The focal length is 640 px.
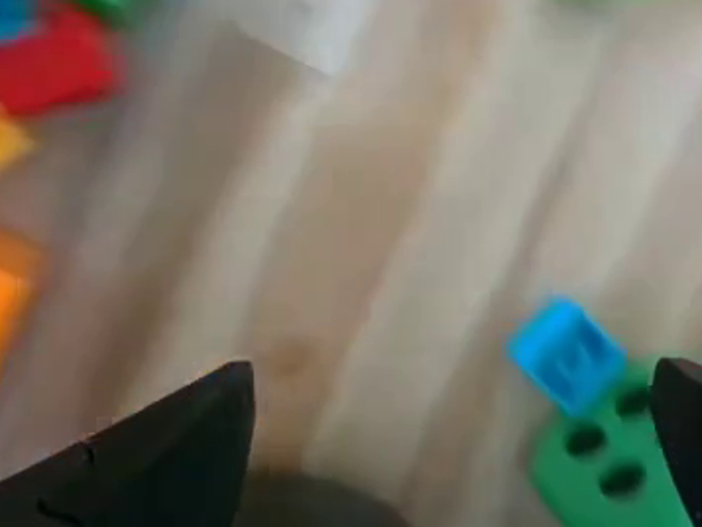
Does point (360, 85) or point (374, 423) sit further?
point (374, 423)

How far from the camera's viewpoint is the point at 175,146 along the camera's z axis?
0.705ft

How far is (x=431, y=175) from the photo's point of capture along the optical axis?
233 mm

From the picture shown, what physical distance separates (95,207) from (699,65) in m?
0.229

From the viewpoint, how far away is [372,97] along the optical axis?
0.222 m

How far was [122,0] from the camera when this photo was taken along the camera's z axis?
0.561 feet

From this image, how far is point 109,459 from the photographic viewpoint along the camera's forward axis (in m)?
0.072

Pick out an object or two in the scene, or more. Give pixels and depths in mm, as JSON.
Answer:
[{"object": "small blue brick", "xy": [563, 351], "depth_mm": 237}]

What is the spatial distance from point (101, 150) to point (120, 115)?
0.013 metres

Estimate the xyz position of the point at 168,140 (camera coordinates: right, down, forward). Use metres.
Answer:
(-0.059, -0.040, 0.214)

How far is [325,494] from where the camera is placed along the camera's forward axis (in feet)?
0.800

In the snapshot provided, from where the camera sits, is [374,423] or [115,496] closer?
[115,496]

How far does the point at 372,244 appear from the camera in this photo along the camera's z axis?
235 mm

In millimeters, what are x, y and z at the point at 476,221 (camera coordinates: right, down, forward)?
(48, -16, 240)

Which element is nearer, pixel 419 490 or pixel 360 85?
pixel 360 85

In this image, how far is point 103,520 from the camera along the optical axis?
0.064 meters

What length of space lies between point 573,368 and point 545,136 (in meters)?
0.089

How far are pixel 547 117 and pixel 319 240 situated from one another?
0.097 meters
